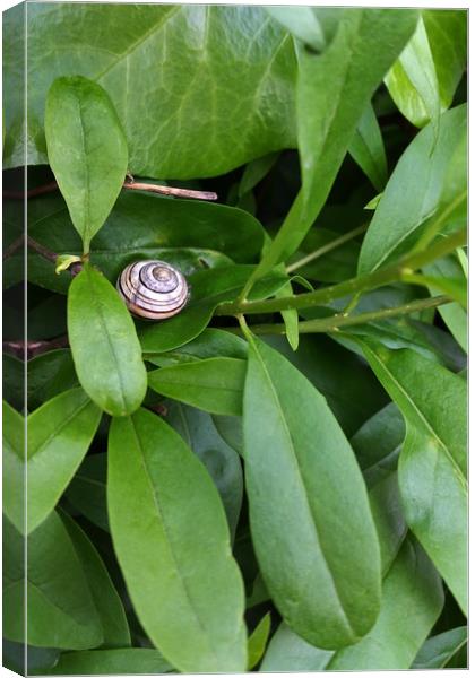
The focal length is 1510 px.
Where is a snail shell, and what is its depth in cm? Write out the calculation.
Pixel: (153, 289)
Edges: (118, 279), (187, 298)
Apparent size = sqrt((187 - 118)^2 + (298 - 279)^2) = 72 px
Actual size: about 2.0 cm
Depth = focal length * actual size / apparent size = 1510 * 2.0 / 72 = 41.9 cm
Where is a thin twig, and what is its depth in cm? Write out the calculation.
Pixel: (345, 318)
Edges: (225, 329), (451, 300)
Apparent size = sqrt((451 - 225)^2 + (329 - 300)^2) = 228 px
Actual size: about 6.6 cm
Depth = focal length * actual size / apparent size = 1510 * 6.6 / 228 = 43.7 cm
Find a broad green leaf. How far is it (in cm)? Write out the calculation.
Pixel: (307, 506)
Edges: (261, 341), (343, 644)
Apparent size = sqrt((343 - 261)^2 + (644 - 341)^2) = 314 px
Actual size: about 8.3 cm
Depth = focal length * actual size / apparent size = 1510 * 8.3 / 314 = 39.9 cm
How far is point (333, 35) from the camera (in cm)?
38.5
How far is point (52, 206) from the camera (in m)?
0.429
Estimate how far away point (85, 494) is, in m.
0.420
